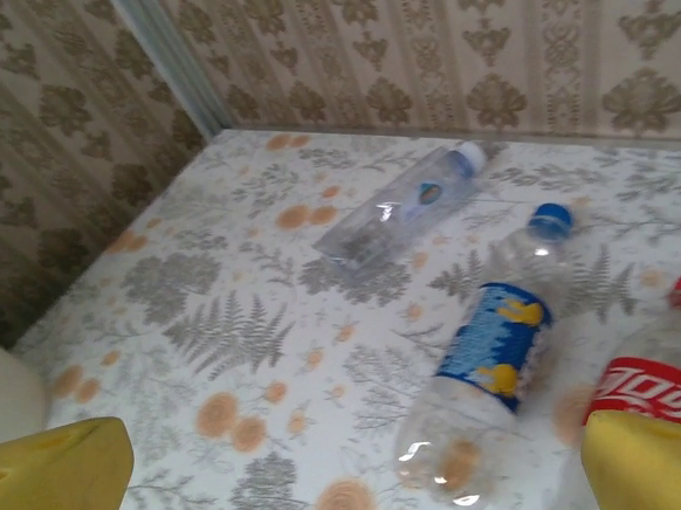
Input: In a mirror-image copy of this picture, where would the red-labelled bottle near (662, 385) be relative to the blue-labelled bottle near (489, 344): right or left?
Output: Left
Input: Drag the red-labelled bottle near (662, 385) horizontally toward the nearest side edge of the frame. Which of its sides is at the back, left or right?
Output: Left
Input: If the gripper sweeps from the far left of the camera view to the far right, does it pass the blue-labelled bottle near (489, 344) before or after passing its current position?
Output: After
